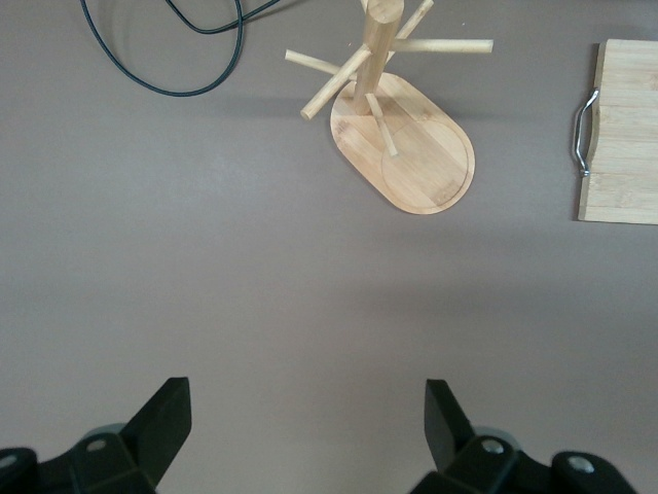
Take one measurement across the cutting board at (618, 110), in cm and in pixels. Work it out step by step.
Actual size ≈ 23.9 cm
Edges: (618, 40), (618, 221)
Apparent size = 221 − 40 = 181 px
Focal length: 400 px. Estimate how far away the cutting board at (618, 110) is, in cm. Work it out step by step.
Distance = focal length × actual size / apparent size = 400 × 23.9 / 181 = 52.8 cm
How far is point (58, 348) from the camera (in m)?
0.59
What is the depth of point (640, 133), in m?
0.53
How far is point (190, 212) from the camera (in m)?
0.57
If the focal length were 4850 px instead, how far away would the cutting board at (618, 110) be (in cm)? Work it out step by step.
Distance = focal length × actual size / apparent size = 4850 × 23.9 / 181 = 640.4 cm
